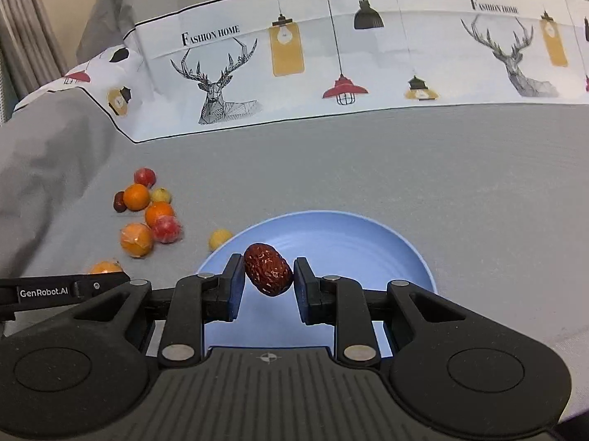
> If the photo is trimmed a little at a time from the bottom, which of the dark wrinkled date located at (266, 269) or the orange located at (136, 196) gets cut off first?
the dark wrinkled date
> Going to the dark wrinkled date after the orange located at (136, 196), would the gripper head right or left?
right
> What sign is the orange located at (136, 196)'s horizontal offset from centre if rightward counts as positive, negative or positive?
negative
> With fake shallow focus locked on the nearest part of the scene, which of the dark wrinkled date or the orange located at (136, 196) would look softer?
the orange
